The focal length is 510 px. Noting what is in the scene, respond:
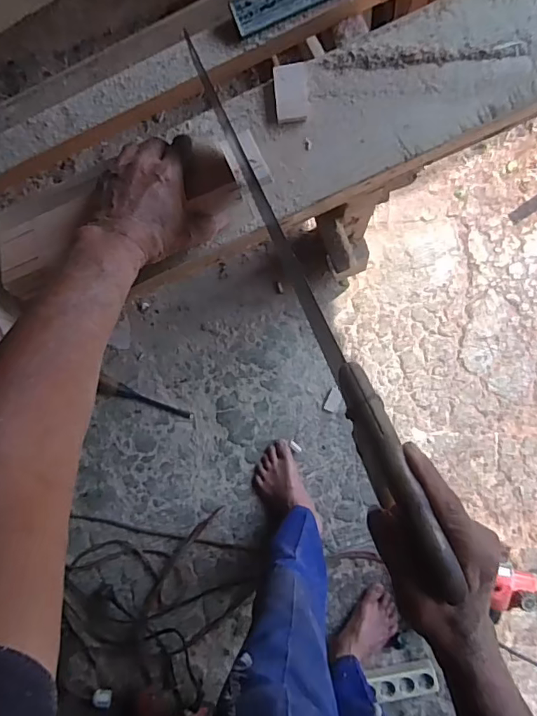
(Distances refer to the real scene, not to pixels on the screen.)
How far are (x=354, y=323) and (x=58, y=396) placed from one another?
96.0 centimetres

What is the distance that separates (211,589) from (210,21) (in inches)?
44.83

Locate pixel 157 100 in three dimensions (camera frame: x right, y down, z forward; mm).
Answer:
(-135, -314, 616)

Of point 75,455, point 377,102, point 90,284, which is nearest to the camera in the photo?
point 75,455

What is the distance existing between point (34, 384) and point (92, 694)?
120.6 centimetres

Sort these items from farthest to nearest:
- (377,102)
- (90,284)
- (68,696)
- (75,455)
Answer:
1. (68,696)
2. (377,102)
3. (90,284)
4. (75,455)

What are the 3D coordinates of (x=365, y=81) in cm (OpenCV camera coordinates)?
(10.0, -28.4, 52.1)

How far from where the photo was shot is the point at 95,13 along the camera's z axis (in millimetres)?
1105

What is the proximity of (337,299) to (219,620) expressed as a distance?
0.819 m

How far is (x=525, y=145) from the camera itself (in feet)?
3.887

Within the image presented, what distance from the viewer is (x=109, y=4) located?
1091mm

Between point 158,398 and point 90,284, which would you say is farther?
point 158,398

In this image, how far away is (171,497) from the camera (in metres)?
1.226

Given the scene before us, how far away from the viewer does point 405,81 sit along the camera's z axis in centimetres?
51.7

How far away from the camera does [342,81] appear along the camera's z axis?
0.523 meters

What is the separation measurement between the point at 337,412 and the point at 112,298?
2.902ft

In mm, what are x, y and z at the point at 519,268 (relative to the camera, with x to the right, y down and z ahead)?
(584, -209, 1189)

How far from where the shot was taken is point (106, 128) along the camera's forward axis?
0.623m

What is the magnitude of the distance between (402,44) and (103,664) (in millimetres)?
1374

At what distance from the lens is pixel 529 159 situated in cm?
118.1

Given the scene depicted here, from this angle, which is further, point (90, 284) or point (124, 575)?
point (124, 575)

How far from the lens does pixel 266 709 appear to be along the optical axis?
59.6 cm

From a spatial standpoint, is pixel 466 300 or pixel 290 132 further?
pixel 466 300
